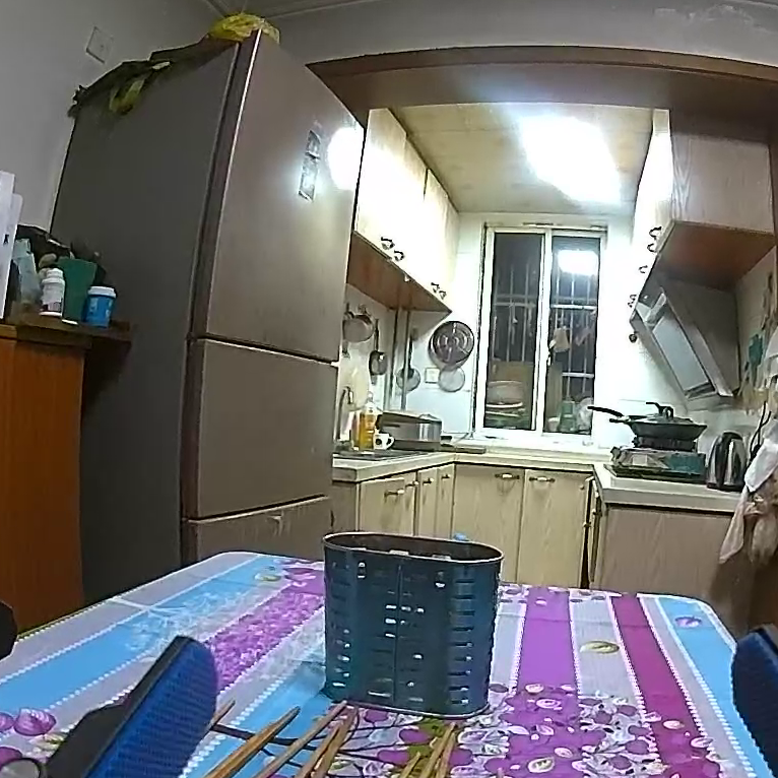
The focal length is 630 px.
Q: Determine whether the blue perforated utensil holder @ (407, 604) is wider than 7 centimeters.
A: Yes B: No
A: A
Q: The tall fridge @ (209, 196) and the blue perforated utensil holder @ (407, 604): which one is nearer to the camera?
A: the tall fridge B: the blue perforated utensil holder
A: B
